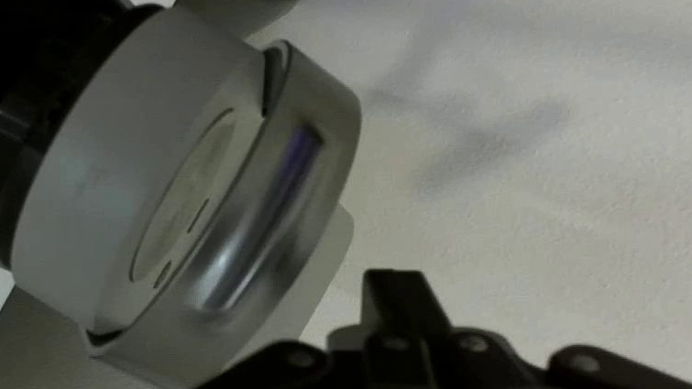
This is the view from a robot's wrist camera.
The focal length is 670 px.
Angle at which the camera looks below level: 30°
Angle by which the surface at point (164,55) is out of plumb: 24°
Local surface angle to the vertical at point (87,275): 20°
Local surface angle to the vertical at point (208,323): 44°
